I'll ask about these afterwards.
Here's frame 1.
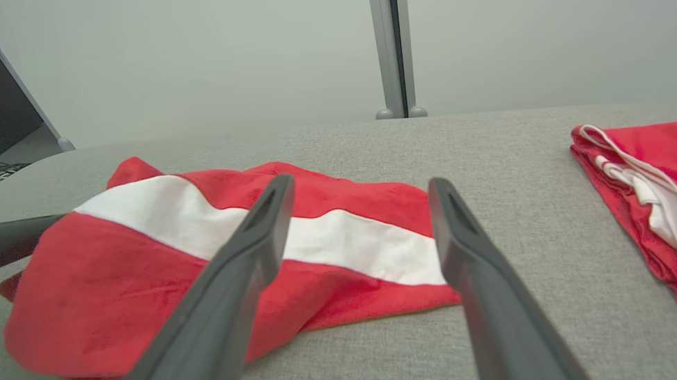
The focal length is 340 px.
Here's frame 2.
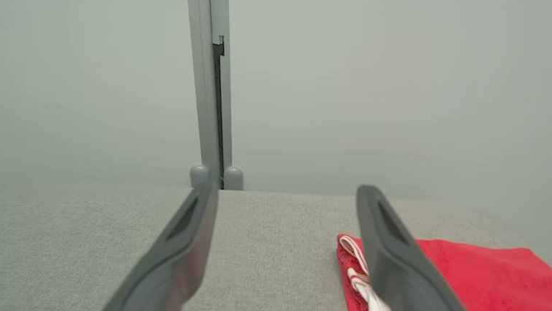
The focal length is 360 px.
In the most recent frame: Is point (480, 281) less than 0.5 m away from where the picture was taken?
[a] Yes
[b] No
a
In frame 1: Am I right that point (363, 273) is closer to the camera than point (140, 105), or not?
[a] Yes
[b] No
a
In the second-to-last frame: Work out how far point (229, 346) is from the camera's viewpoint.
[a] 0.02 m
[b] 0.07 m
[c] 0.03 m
b
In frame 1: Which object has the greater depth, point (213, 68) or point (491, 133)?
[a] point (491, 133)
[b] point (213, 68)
b
